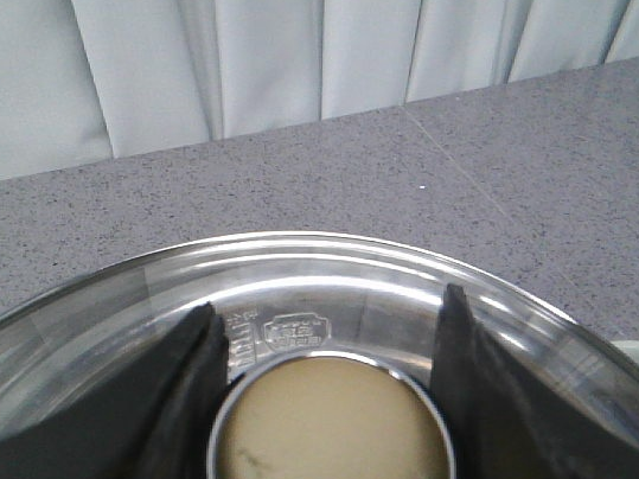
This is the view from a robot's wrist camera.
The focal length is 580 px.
[request] Depth reading at the spot at pixel (100, 141)?
[reply] Around 19.0 inches
[request] Checking: how far is the spot at pixel (31, 365) from my camera right now?
[reply] Around 6.7 inches
[request] How much distance separates the camera from the spot at pixel (402, 174)?
[reply] Around 19.4 inches
[request] Depth to the spot at pixel (263, 351), please.
[reply] Around 7.9 inches
